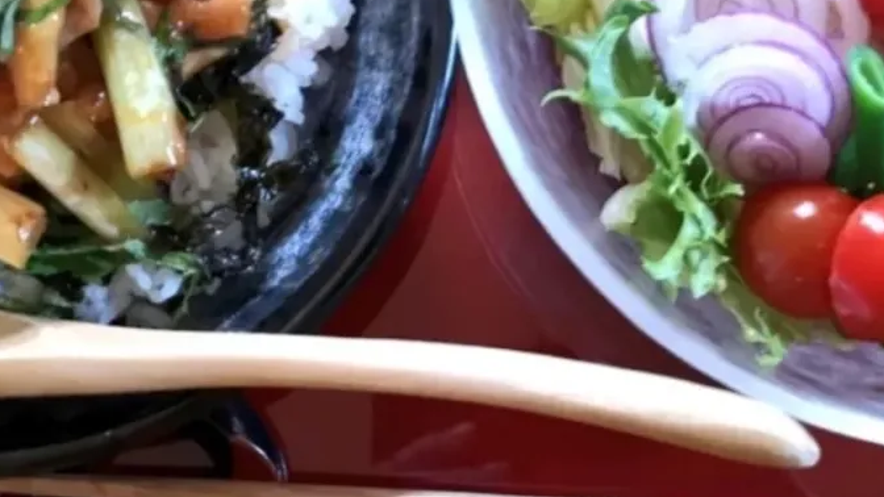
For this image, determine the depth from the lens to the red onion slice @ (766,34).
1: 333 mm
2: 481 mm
2
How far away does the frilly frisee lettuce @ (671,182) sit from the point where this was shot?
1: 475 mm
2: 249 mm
1
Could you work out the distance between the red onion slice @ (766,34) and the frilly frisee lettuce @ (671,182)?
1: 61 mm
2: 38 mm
2
